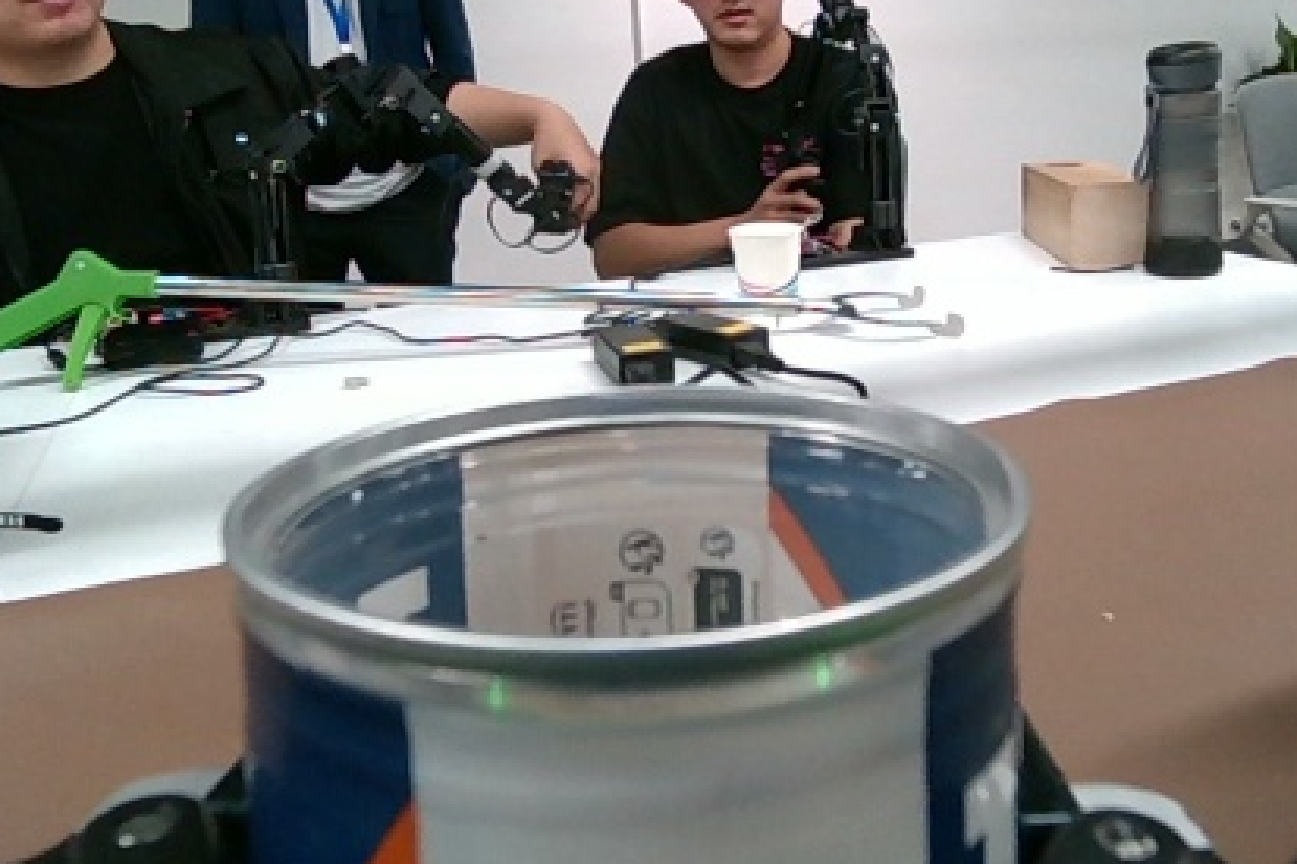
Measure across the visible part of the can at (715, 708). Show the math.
Physical size ≈ 6.7 cm
Opposite edges: (249, 708), (1019, 708)
Apparent size = 1019 - 249 = 770 px
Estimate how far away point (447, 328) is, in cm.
116.1
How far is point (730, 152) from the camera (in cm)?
176.7
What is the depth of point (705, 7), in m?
1.694
